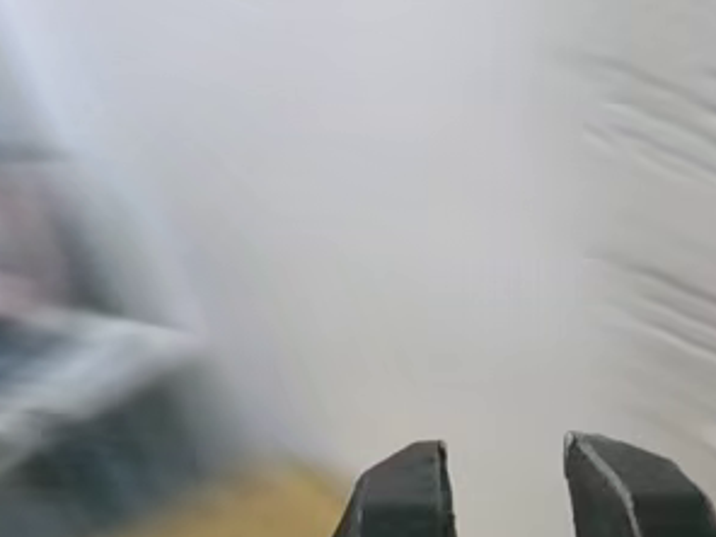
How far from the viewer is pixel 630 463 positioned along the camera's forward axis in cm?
8.6

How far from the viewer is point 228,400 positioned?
0.831 metres

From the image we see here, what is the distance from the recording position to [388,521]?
7.7 centimetres

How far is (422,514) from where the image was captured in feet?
0.254
